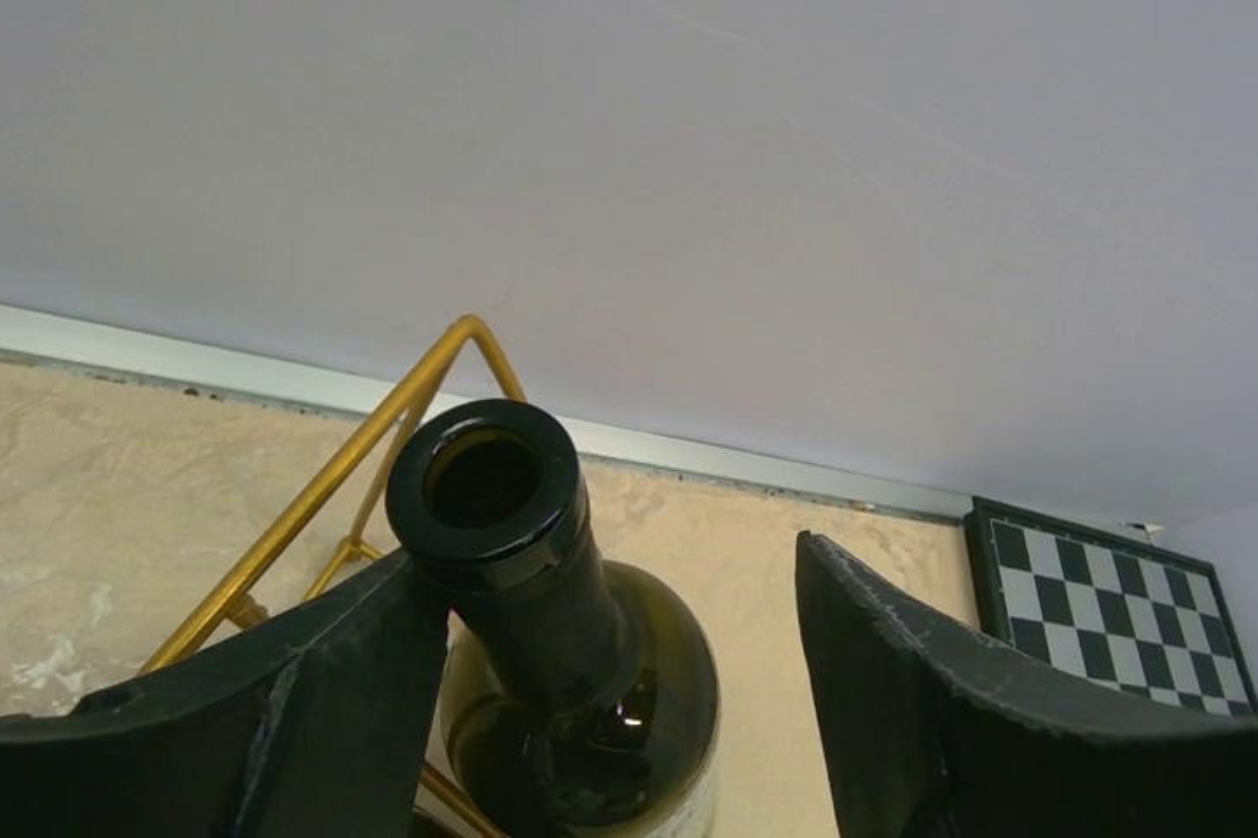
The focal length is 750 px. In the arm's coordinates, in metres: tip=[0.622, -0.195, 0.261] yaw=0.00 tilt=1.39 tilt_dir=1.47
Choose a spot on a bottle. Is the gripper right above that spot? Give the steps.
Bottle: pixel (579, 702)
Going straight down, the gripper lands at: (389, 719)
Offset right in the image ~ -0.002 m
Offset up in the image ~ -0.028 m, ignoring height (the point only appears above the landing spot because of the viewpoint)
Image right, in the arm's axes = (cos(yaw), sin(yaw)) = (cos(0.00), sin(0.00)) = (1.000, 0.000)
Image up, in the arm's axes = (-sin(yaw), cos(yaw)) = (0.000, 1.000)
Move = offset right * image right + offset up * image up = -0.002 * (1.000, 0.000) + (-0.028) * (0.000, 1.000) = (-0.002, -0.028) m
Goal = tip + move = (0.622, -0.195) + (-0.002, -0.028) = (0.620, -0.223) m
Length of the move = sqrt((-0.002)**2 + (-0.028)**2) = 0.028 m
Lined up (within 0.02 m)? 0.028 >= 0.02, so no
